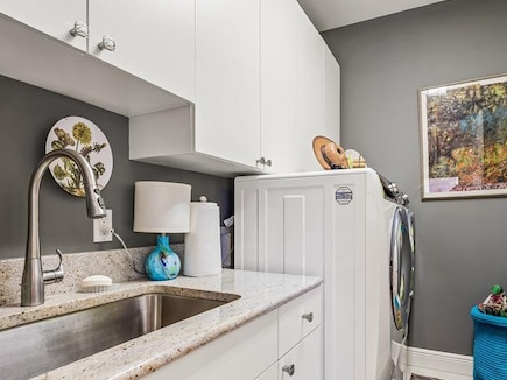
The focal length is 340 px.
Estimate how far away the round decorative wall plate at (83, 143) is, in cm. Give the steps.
Endpoints: (79, 116), (79, 197)
Physical size ~ 28.1 cm
Size in pixels = 197 - 116 = 81 px
Depth = focal length * physical size / size in pixels = 340 * 28.1 / 81 = 118.0 cm
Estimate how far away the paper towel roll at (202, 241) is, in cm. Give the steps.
Endpoints: (202, 196), (202, 276)
Physical size ~ 36.0 cm
Size in pixels = 276 - 196 = 80 px
Depth = focal length * physical size / size in pixels = 340 * 36.0 / 80 = 153.0 cm
